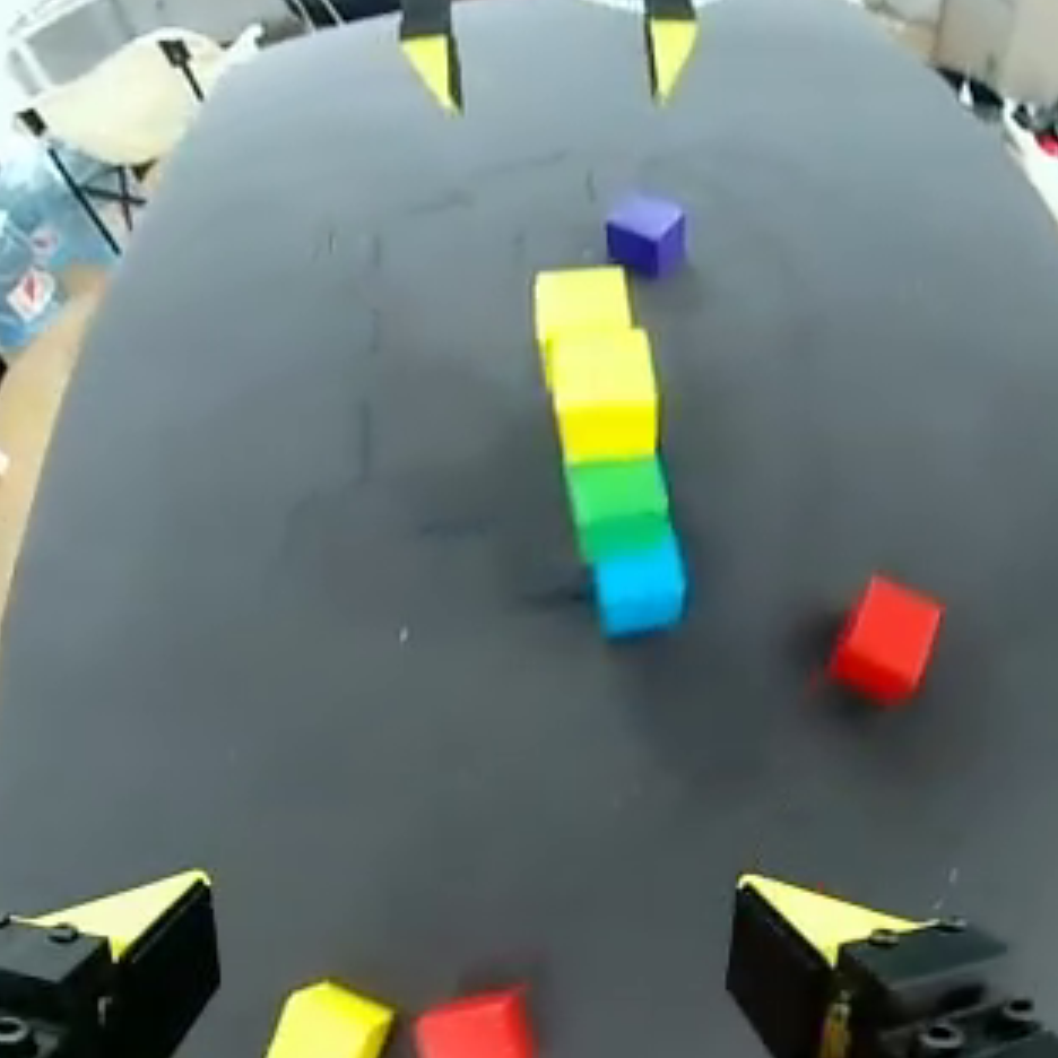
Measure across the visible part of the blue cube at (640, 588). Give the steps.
Physical size ≈ 3.0 cm
Opposite edges: (599, 599), (681, 578)
Size in pixels = √((681 - 599)² + (599 - 578)²) = 85 px
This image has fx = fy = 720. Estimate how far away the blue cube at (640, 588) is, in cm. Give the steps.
Depth = focal length · physical size / size in pixels = 720 · 3.0 / 85 = 25.4 cm
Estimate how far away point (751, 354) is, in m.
0.305
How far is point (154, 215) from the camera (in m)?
0.461
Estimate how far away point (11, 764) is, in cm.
31.0
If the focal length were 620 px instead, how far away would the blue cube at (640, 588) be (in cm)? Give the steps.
Depth = focal length · physical size / size in pixels = 620 · 3.0 / 85 = 21.9 cm
